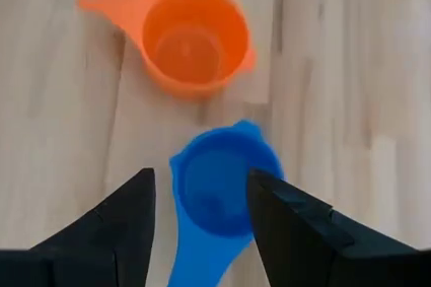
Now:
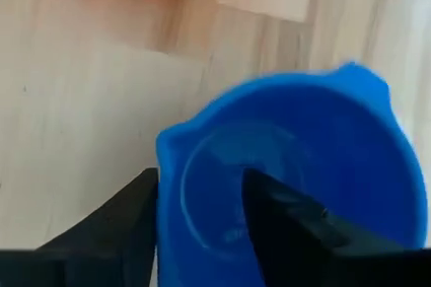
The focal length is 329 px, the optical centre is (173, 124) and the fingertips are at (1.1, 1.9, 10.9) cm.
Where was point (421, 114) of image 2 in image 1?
[334, 142]
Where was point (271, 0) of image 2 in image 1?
[249, 95]
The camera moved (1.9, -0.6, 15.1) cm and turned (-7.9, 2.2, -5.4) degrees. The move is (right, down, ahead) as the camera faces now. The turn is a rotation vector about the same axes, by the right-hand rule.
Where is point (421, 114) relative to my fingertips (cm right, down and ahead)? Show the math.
In image 1: (334, 142)
Lens distortion: small
Without the rotation = (334, 142) rotated by (7.9, -2.2, 5.4) degrees = (318, 111)
Parallax in x = 318 - 421 = -103 px
Pixels from centre = 318 - 173 = 145 px
Depth = (focal length * move right - pixels from centre * move ahead) / parallax = (329 * 1.9 - 145 * 15.1) / (-103) = (625.1 - 2189.5) / (-103) = -1564.4 / (-103) = 15.2 cm
Right of the camera = (x - centre x) * depth / focal length = (421 - 173) * 15.2 / 329 = 11.5 cm
Down from the camera = (y - centre y) * depth / focal length = (114 - 124) * 15.2 / 329 = -0.5 cm
From the fingertips = (right, down, depth) - fingertips = (11.5, -0.5, 15.2) - (1.1, 1.9, 10.9) = (10.4, -2.4, 4.3) cm
Between the fingers? no
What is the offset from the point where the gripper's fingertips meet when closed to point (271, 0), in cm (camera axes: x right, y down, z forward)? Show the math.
In image 1: (249, 95)
Lens distortion: small
Without the rotation = (249, 95) rotated by (7.9, -2.2, 5.4) degrees = (242, 56)
Parallax in y = 56 - 0 = 56 px
Pixels from centre = 56 - 124 = -68 px
Depth = (focal length * move down - pixels from centre * move ahead) / parallax = (329 * (-0.6) - (-68) * 15.1) / 56 = (-197.4 - (-1026.8)) / 56 = 829.4 / 56 = 14.8 cm
Right of the camera = (x - centre x) * depth / focal length = (271 - 173) * 14.8 / 329 = 4.4 cm
Down from the camera = (y - centre y) * depth / focal length = (0 - 124) * 14.8 / 329 = -5.6 cm
From the fingertips = (right, down, depth) - fingertips = (4.4, -5.6, 14.8) - (1.1, 1.9, 10.9) = (3.3, -7.5, 3.9) cm
Between the fingers? no
